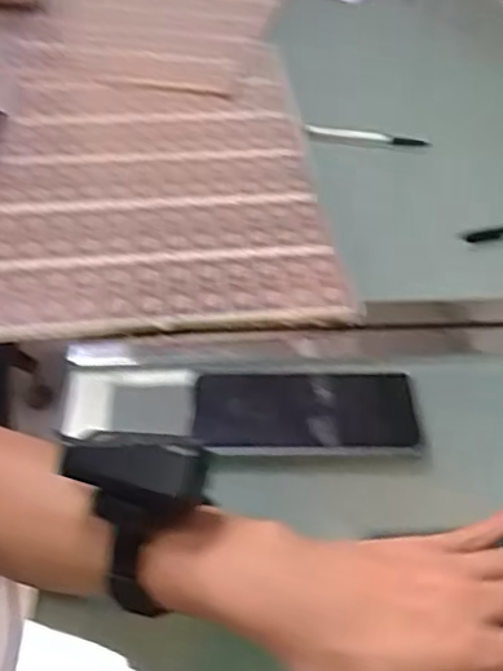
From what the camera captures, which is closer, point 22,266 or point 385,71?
point 22,266

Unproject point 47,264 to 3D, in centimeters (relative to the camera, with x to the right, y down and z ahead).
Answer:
(-16.6, -5.7, 62.8)

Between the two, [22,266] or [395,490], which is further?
[22,266]

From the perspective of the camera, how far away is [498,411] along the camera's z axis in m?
0.541

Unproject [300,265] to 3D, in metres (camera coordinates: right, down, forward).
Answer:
(0.041, -0.058, 0.630)

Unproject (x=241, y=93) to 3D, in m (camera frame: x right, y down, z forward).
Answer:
(-0.011, -0.268, 0.855)

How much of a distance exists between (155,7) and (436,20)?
0.419 metres

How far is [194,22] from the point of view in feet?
3.412

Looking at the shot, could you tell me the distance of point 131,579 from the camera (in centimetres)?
37.0

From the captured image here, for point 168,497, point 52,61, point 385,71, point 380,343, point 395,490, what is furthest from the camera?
point 385,71

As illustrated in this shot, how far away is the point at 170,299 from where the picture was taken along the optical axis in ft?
1.943

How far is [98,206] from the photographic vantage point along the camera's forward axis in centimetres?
69.4

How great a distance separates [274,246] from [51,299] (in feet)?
0.624

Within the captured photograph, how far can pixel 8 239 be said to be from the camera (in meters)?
0.652

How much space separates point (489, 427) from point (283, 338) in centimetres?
16.4

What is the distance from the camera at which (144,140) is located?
785mm

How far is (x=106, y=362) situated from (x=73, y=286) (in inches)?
3.10

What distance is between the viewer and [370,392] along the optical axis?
20.72 inches

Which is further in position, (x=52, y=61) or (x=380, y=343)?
(x=52, y=61)

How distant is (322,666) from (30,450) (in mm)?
196

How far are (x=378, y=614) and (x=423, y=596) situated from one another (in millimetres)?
24

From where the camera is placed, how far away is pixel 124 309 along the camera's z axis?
0.583 metres

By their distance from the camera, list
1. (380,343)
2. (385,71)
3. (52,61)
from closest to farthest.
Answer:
(380,343), (52,61), (385,71)
